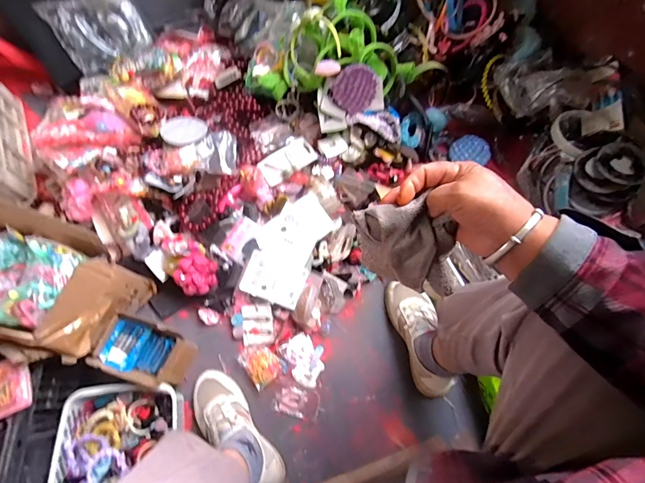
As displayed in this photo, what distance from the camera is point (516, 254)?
309 mm

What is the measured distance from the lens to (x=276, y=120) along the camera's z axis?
34.72 inches

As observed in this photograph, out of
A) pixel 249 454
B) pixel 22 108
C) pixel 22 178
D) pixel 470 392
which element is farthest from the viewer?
pixel 22 108

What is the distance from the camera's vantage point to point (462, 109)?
929 millimetres

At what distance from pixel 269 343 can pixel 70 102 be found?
804 millimetres

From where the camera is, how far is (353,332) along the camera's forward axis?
2.607 ft

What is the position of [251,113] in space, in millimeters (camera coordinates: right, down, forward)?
(-166, -298, 855)

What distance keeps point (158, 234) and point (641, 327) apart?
0.763m

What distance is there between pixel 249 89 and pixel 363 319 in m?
0.616

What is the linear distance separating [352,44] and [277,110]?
0.224 meters

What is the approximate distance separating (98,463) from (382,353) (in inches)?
21.36

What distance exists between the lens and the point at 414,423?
0.730 metres

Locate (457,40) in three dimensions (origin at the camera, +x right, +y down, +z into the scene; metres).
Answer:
(0.332, -0.494, 0.902)

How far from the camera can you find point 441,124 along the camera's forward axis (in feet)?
3.150

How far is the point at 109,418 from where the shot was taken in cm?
63.7

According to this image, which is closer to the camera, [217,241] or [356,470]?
[356,470]

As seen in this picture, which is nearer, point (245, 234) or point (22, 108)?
point (245, 234)

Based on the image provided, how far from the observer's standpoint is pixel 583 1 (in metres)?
0.924

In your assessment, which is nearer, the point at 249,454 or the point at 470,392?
the point at 249,454

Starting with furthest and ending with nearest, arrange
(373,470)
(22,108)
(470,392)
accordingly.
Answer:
(22,108) > (470,392) > (373,470)

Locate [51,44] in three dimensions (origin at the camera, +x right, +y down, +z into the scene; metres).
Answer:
(-0.664, -0.485, 0.902)

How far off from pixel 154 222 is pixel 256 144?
28.7 cm

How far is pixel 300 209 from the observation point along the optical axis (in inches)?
31.94
